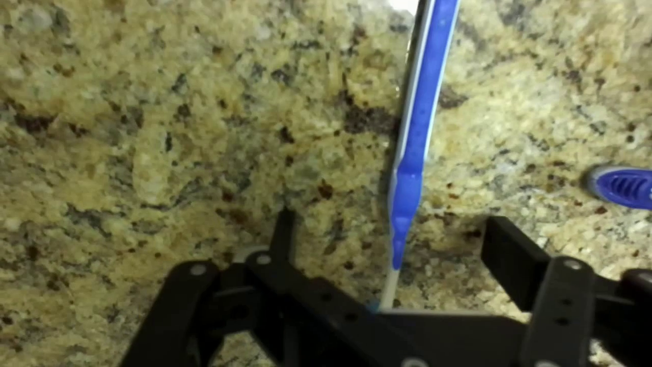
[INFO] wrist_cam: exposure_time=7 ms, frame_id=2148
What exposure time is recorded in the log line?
7 ms
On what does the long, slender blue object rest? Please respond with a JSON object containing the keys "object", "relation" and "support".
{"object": "long, slender blue object", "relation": "on", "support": "speckled stone-like surface"}
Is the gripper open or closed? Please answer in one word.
Open
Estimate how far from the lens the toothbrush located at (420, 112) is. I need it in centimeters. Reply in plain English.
Measured from the camera, the toothbrush located at (420, 112) is 13.4 cm away.
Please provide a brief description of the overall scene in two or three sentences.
The photo looks down on a speckled surface in tan, brown and dark tones, resembling granite. A slender blue item with pale edges, which appears to be a toothbrush, extends from the top of the view towards the black gripper at the bottom. Part of another blue item, with a ridged surface, is visible at the right edge.
